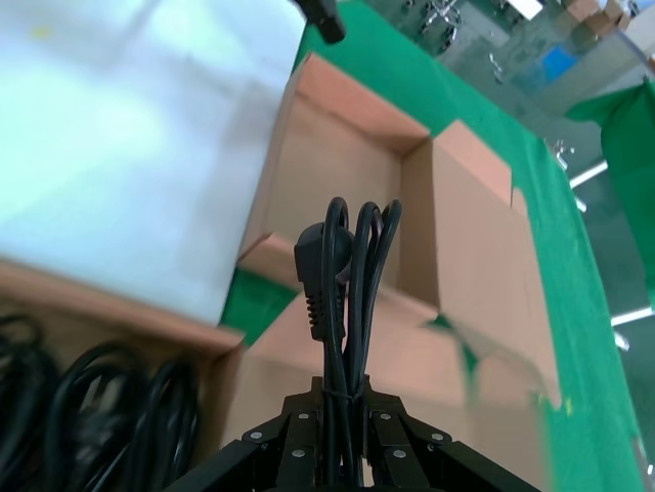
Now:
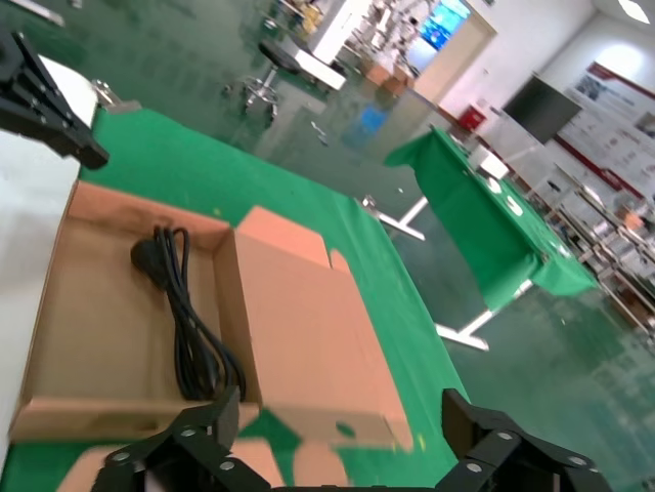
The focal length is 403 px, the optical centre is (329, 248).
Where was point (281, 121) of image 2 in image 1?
[456, 49]
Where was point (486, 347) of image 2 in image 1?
[623, 347]
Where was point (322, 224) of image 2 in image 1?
[509, 159]
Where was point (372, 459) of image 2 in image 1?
hidden
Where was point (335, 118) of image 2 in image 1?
[512, 55]
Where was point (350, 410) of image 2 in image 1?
[514, 348]
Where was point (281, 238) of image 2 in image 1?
[474, 159]
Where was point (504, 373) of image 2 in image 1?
[636, 381]
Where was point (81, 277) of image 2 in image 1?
[295, 148]
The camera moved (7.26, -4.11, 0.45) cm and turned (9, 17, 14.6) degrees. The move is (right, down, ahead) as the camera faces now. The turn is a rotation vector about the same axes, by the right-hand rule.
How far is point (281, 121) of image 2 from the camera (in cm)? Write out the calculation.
Match in image 1: (456, 49)
Lens distortion: small
Without the rotation = (456, 49) rotated by (-9, -17, -14.6) degrees = (289, 118)
Parallax in x = 289 − 281 = 8 px, too small to triangulate
Depth by eye ≈ 335.7 cm
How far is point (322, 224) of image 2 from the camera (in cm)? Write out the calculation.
Match in image 1: (509, 159)
Lens distortion: small
Without the rotation = (509, 159) rotated by (-9, -17, -14.6) degrees = (360, 204)
Parallax in x = 360 − 322 = 38 px
Pixels from centre = 360 − 329 = 31 px
Depth = (focal length × move right − pixels from centre × move ahead) ÷ parallax = (403 × 7.26 − 31 × 0.45) ÷ 38 = (2925.78 − 13.95) ÷ 38 = 2911.83 ÷ 38 = 76.6 cm
